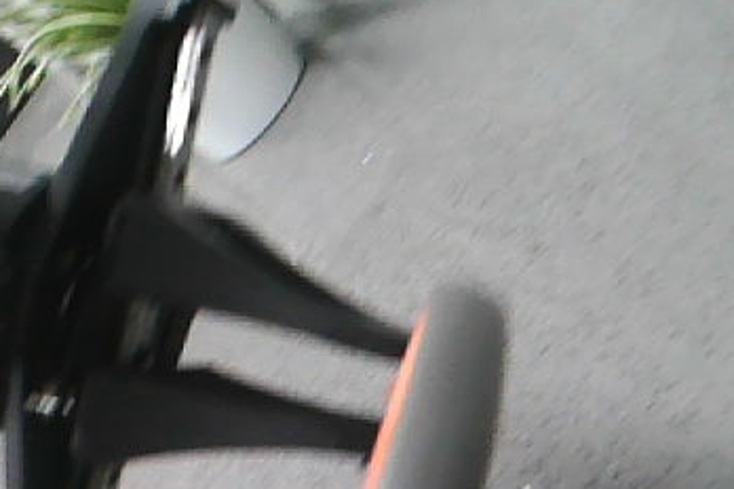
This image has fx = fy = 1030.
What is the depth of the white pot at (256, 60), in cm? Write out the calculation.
Physical span ≈ 14.6 cm
Opposite edges: (228, 158), (271, 17)
Apparent span = sqrt((271 - 228)^2 + (158 - 17)^2) = 147 px
Distance = focal length * physical span / apparent span = 1030 * 14.6 / 147 = 102.3 cm
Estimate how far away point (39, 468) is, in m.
0.246
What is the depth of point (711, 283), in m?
0.485
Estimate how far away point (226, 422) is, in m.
0.225
